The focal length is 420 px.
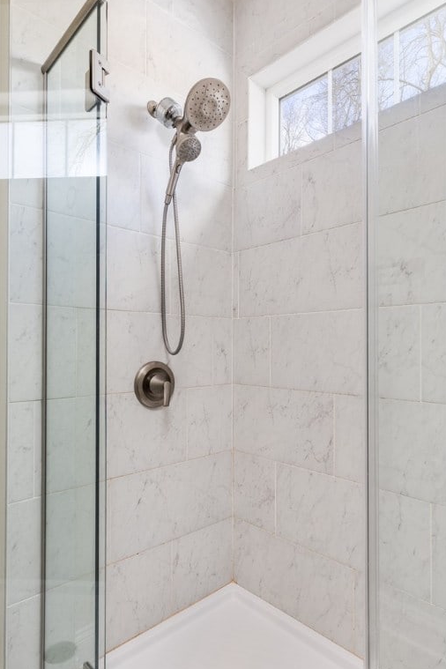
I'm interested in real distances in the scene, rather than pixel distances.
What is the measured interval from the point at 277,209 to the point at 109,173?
567 mm

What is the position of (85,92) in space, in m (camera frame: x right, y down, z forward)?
(-0.29, -0.51, 0.89)

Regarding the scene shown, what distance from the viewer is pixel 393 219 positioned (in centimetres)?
61

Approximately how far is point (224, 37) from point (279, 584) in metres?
2.00

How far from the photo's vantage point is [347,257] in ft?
4.09

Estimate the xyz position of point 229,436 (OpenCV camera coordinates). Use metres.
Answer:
(0.03, 0.39, 1.60)

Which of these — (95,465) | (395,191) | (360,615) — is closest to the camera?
(395,191)

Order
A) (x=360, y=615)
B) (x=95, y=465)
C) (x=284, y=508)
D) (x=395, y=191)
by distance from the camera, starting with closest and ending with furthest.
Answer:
(x=395, y=191)
(x=95, y=465)
(x=360, y=615)
(x=284, y=508)

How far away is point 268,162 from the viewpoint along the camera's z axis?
58.7 inches

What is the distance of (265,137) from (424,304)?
1.29m

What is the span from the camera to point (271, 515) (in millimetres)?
1454

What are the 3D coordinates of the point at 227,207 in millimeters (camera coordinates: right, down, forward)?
(19, -488, 1616)

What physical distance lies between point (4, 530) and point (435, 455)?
852 millimetres

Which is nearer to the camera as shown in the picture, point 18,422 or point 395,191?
point 395,191

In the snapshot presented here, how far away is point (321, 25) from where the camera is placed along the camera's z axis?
1.34m

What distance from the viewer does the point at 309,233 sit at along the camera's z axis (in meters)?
1.35

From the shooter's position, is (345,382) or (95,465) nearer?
(95,465)

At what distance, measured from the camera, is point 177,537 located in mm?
1407

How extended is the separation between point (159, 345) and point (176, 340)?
0.25 feet

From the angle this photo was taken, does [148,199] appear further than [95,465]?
Yes

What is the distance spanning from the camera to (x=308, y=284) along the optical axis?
4.44 feet

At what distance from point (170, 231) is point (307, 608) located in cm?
130

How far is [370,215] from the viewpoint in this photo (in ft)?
2.11
